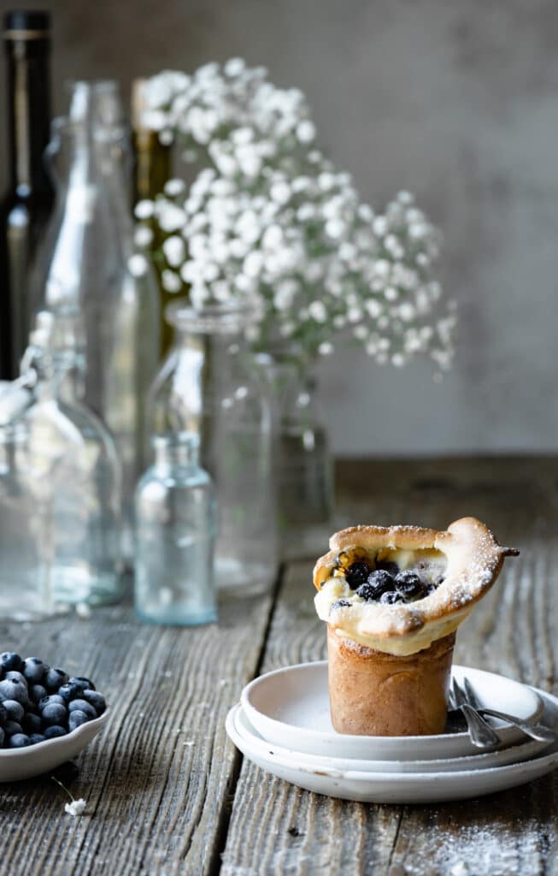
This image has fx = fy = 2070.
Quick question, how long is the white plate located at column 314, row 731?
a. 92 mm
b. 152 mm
b
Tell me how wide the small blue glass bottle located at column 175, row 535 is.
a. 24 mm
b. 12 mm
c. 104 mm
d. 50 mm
d
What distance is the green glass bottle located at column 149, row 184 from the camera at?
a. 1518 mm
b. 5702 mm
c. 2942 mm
a
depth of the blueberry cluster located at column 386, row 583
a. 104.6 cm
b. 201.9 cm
a
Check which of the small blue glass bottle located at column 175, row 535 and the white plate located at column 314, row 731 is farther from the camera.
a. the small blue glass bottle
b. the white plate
a
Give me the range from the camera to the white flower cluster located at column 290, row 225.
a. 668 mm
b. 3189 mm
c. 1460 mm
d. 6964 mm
c
